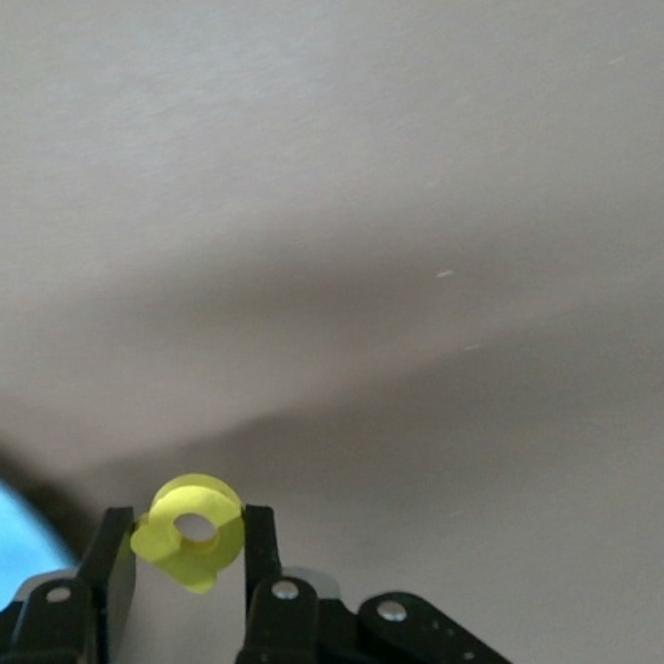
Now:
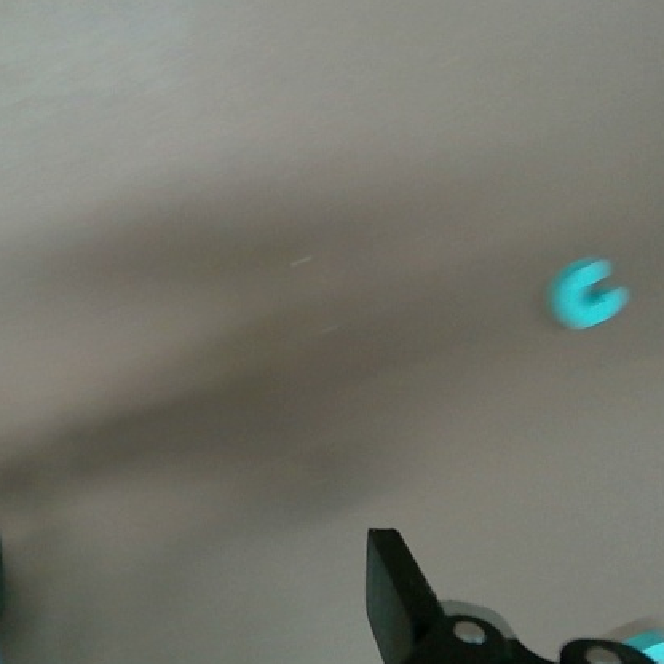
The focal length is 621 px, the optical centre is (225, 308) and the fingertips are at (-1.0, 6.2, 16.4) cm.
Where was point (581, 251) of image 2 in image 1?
out of view
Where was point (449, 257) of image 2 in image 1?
[606, 281]
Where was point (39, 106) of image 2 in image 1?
[183, 115]
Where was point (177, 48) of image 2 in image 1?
[321, 57]
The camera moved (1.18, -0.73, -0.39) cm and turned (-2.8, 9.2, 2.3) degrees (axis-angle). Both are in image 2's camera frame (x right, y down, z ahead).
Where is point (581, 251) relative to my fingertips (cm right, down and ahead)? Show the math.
Same point in image 1: out of view, so can't triangulate
Estimated depth ~ 23.9 cm
Right of the camera ~ 13.9 cm
Down from the camera ~ -2.2 cm
Offset = (right, down, depth) - fingertips = (13.9, -2.2, 23.9) - (-1.0, 6.2, 16.4) = (14.9, -8.4, 7.5) cm
Would closing now pinch that exact spot? no
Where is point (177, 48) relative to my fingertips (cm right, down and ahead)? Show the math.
Same point in image 1: (321, 57)
Lens distortion: small
Without the rotation = (321, 57) rotated by (2.8, -9.2, -2.3) degrees = (211, 22)
Disparity in x = 211 - 177 = 34 px
Pixels from centre = 211 - 225 = -14 px
Depth = (focal length * move right - pixels from centre * move ahead) / disparity = (621 * 1.18 - (-14) * (-0.39)) / 34 = (732.78 - 5.46) / 34 = 727.32 / 34 = 21.4 cm
Right of the camera = (x - centre x) * depth / focal length = (177 - 225) * 21.4 / 621 = -1.7 cm
Down from the camera = (y - centre y) * depth / focal length = (48 - 308) * 21.4 / 621 = -9.0 cm
Offset = (right, down, depth) - fingertips = (-1.7, -9.0, 21.4) - (-1.0, 6.2, 16.4) = (-0.7, -15.2, 5.0) cm
Would closing now pinch that exact spot? no
